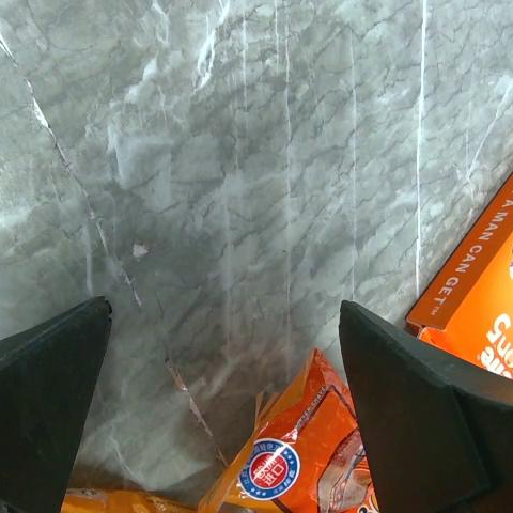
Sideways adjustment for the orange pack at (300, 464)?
3.1cm to the right
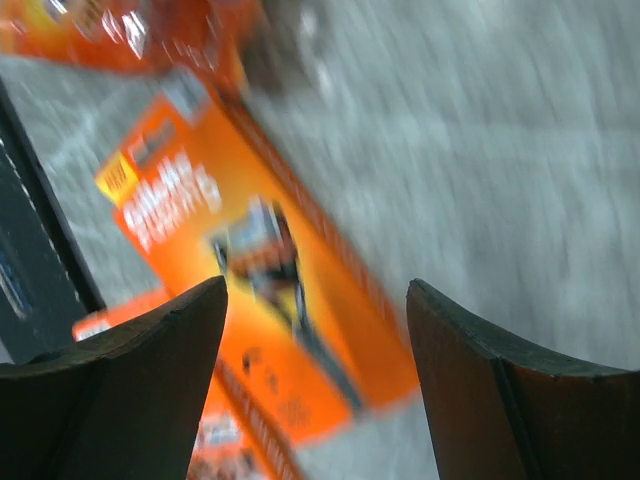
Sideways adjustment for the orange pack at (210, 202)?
5.6cm to the left
